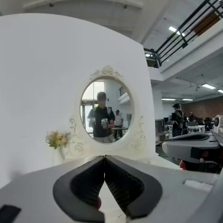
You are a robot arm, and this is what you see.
So how far away from us is the spot at (x=113, y=79) in this picture? A rough figure will do. Tell me briefly. -> 77 cm.
Depth estimate for the spot at (x=72, y=51), please. A rough figure will do. Tell me briefly. -> I'd say 70 cm.
How far away from the viewer does the spot at (x=181, y=59) sit? A rough figure will do. Tell me briefly. -> 218 cm from the camera.
Depth check: is the spot at (x=127, y=167) in front of the spot at (x=71, y=139) from the camera's point of view? Yes or no? -> Yes.
